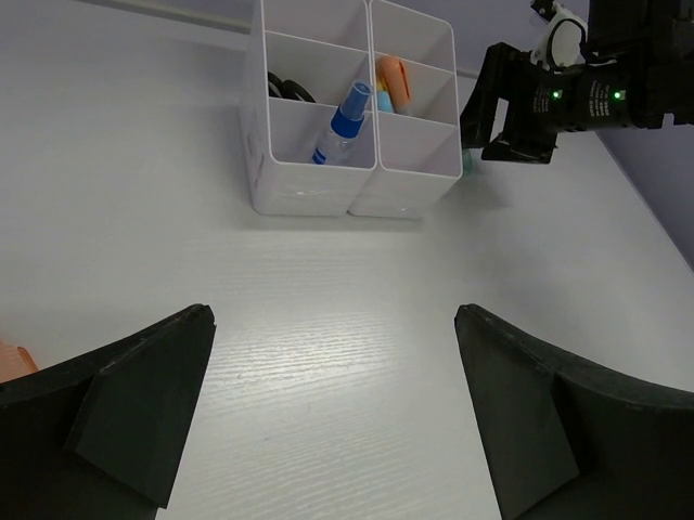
In camera coordinates, the blue pen at (342, 125) has a depth of 32 centimeters.
Along the camera's viewing axis, the point at (231, 407) is 29 centimeters out.
The point at (557, 56) sits 41 centimeters from the camera.
